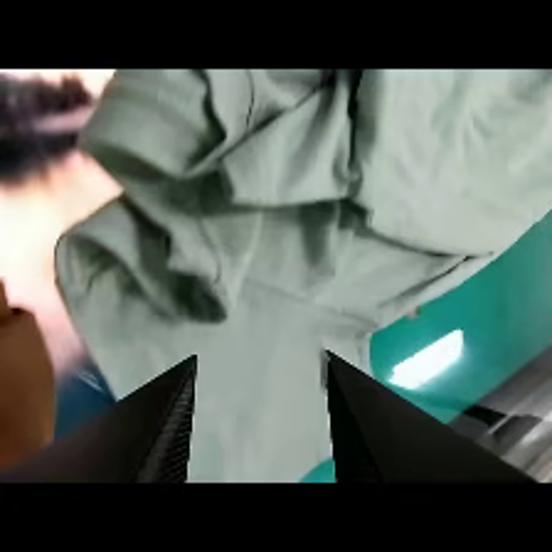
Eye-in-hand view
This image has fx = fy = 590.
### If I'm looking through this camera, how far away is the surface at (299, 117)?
0.328 metres from the camera.

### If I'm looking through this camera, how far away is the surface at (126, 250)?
0.296 metres from the camera.

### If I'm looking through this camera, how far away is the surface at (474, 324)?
0.581 metres from the camera.

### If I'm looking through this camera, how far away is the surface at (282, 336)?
0.397 metres from the camera.

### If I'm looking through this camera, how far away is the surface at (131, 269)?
0.304 metres from the camera.

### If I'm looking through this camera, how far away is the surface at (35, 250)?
0.286 metres from the camera.

